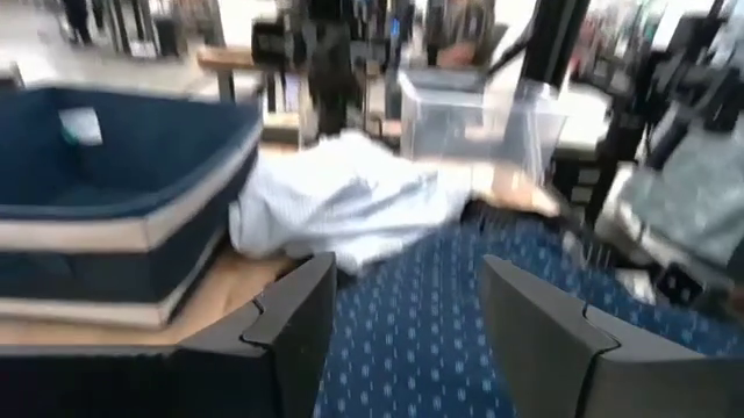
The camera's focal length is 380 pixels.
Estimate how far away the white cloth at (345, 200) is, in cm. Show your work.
Physical size: about 23.8 cm
Endpoints: (246, 183), (451, 219)
Apparent size = sqrt((451 - 246)^2 + (219 - 183)^2) = 208 px
Depth = focal length * physical size / apparent size = 380 * 23.8 / 208 = 43.5 cm
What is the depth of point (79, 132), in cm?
46.6
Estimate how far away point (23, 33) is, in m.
3.360
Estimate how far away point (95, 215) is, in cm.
23.7
